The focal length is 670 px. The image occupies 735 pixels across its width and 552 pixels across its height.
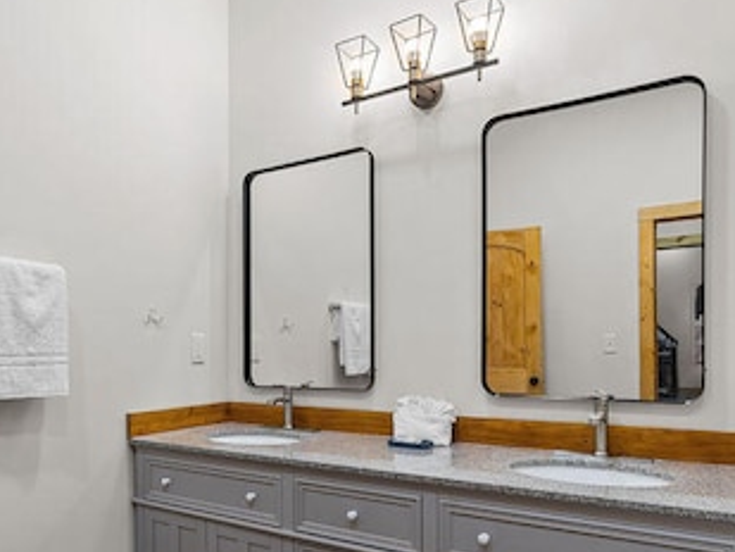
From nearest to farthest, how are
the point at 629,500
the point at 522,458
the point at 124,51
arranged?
the point at 629,500 → the point at 522,458 → the point at 124,51

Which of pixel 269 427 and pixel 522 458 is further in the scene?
pixel 269 427

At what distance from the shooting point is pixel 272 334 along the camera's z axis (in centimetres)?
267

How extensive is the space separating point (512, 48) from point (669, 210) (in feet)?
2.40

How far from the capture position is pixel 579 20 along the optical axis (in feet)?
7.38

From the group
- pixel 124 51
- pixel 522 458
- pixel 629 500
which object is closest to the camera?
pixel 629 500

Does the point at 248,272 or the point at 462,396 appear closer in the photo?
the point at 462,396

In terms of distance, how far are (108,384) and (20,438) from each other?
37cm

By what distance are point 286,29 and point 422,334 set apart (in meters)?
1.37

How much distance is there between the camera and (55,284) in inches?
77.1

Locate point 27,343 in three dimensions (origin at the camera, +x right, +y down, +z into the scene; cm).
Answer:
(-100, 20, 184)

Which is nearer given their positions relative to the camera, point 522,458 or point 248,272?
point 522,458

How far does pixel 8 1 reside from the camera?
2022 millimetres

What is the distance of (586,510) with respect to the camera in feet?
4.96

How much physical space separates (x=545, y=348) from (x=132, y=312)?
1.42 meters

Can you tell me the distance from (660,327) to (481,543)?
85cm

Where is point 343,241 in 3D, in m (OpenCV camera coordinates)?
(-0.10, -0.12, 2.55)

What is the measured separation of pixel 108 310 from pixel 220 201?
0.77 metres

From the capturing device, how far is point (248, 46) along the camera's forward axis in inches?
114

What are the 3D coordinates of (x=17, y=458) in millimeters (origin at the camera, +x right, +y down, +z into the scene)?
(-1076, 558, 1874)

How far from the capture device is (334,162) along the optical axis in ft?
8.52

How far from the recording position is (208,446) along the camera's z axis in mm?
2129

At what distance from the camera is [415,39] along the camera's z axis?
7.96 ft
